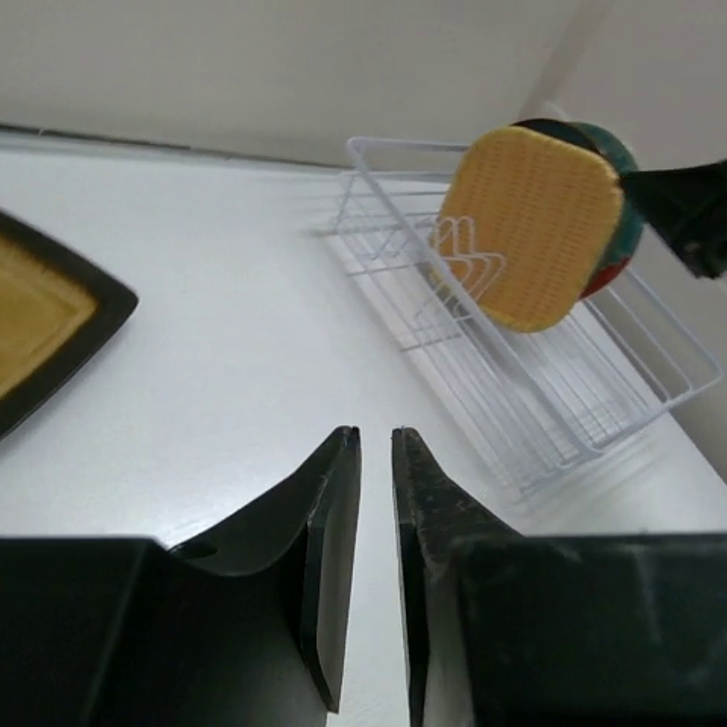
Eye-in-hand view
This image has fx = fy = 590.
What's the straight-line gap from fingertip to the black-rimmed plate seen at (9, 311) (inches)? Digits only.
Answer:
15.6
